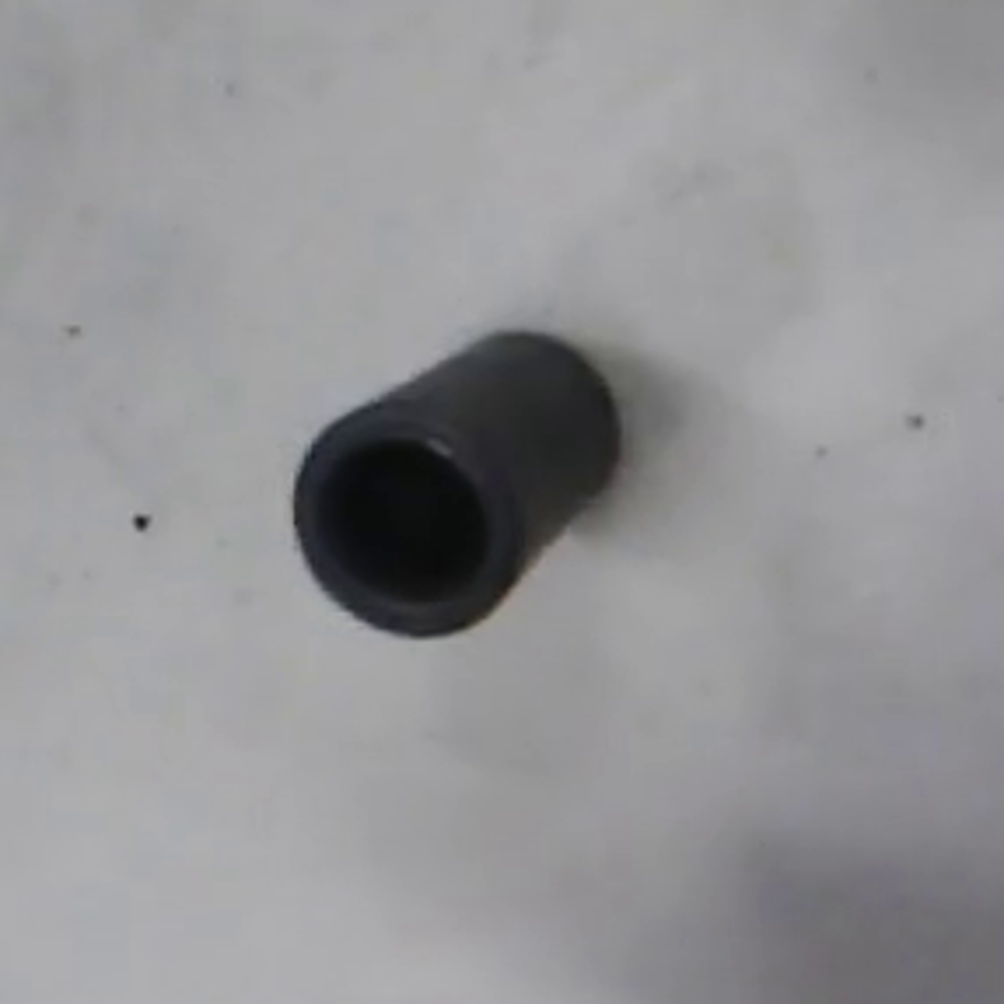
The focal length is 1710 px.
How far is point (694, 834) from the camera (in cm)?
16.1
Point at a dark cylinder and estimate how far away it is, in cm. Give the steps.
Location: (432, 491)
Edge pixels: (378, 399), (534, 555)
Span in the image = √((534 - 378)² + (555 - 399)²) = 221 px
Actual span ≈ 1.6 cm
Depth = focal length × actual span / span in the image = 1710 × 1.6 / 221 = 12.4 cm
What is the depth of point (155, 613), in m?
0.17
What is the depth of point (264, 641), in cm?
16.7
